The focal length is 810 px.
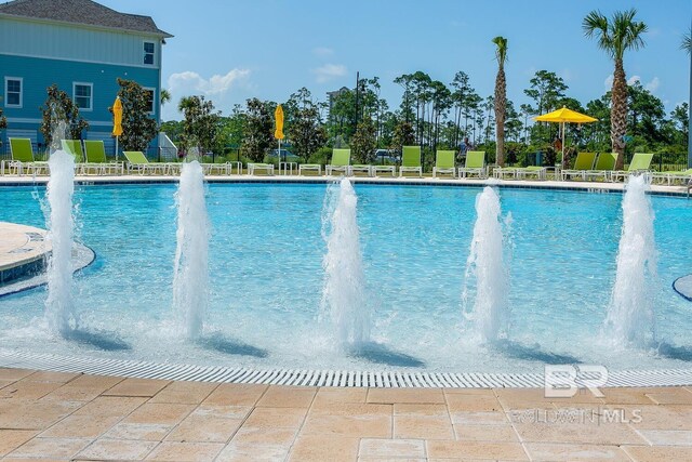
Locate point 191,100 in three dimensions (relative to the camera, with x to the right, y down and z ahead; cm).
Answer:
(-639, -543, 3347)

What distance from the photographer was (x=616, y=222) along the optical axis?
51.8 ft

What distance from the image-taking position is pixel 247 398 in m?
4.08

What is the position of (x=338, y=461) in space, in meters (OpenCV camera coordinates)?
(-0.03, 0.91, 3.19)

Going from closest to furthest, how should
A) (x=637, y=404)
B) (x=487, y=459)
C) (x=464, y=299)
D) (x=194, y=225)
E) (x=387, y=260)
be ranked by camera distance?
(x=487, y=459) → (x=637, y=404) → (x=194, y=225) → (x=464, y=299) → (x=387, y=260)

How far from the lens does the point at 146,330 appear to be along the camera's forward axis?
646 centimetres

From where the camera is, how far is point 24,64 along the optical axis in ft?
111

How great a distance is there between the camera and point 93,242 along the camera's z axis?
1159 centimetres

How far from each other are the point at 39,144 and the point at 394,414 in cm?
3127

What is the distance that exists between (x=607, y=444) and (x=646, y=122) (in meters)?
46.9

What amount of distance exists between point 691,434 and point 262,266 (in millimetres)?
6786

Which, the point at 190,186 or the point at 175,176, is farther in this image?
the point at 175,176

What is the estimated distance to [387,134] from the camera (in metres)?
59.3

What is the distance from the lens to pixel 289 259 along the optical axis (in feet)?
34.1

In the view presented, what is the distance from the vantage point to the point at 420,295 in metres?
8.20

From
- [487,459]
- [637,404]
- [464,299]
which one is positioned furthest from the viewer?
[464,299]

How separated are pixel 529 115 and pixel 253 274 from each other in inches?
1914

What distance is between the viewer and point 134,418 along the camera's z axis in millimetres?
3703

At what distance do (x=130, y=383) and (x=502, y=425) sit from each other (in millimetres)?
1970

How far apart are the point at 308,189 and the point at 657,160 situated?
1969cm

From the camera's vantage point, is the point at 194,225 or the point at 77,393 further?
the point at 194,225

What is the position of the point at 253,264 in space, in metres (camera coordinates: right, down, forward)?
(-1.14, 0.41, 9.96)

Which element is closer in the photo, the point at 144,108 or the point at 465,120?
the point at 144,108
